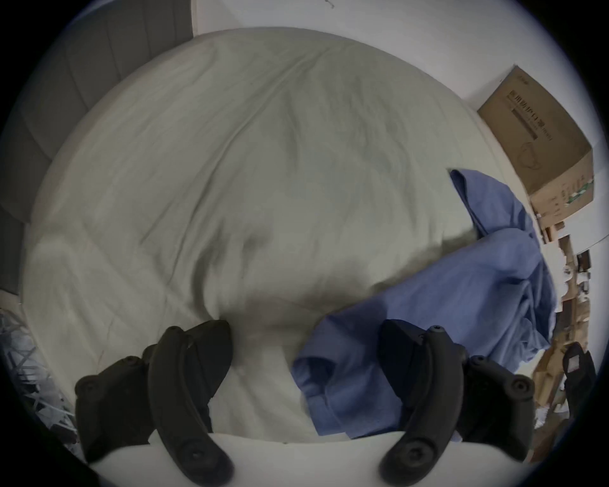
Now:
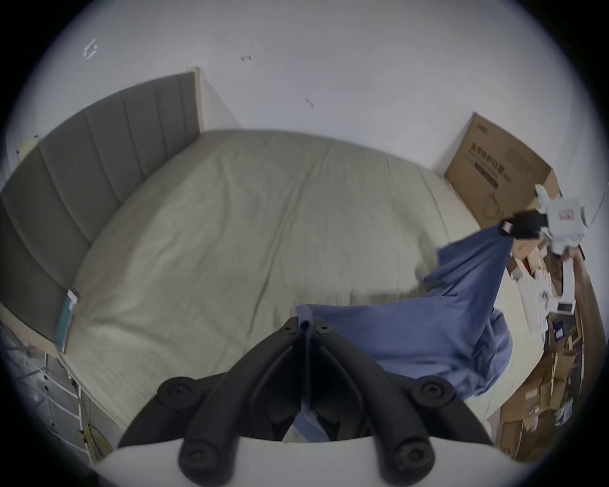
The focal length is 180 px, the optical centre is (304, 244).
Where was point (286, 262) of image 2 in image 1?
[295, 95]
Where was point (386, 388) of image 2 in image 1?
on the gripper
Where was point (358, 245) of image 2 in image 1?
[407, 110]
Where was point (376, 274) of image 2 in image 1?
[439, 149]
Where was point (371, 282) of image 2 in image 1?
[436, 156]
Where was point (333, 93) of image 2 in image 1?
out of view
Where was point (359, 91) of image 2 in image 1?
out of view
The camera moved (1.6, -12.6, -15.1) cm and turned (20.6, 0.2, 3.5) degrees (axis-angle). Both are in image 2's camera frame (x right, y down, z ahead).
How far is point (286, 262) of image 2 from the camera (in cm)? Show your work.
In image 1: (295, 95)
Lens distortion: too large to triangulate
Estimated depth ≈ 34.0 cm
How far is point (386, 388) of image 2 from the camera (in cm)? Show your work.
In image 1: it moves with the camera, so can't triangulate
Estimated depth ≈ 4.4 cm
